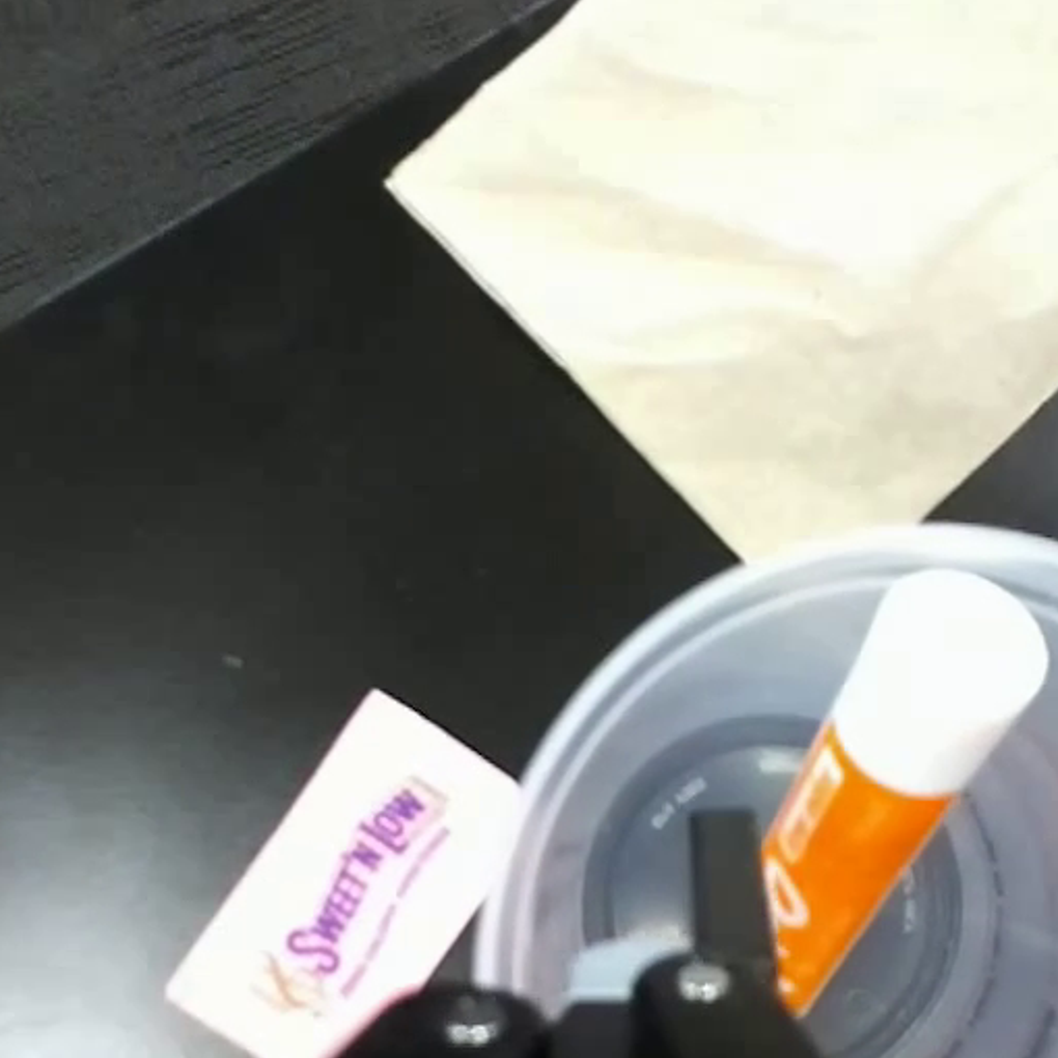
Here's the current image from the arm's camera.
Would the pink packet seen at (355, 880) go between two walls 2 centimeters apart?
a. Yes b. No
b. No
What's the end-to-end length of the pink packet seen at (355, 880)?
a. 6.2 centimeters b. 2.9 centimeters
a. 6.2 centimeters
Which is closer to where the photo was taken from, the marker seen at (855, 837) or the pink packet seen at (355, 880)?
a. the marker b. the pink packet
a. the marker
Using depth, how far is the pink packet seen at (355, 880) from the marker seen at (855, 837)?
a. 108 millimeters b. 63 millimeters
a. 108 millimeters
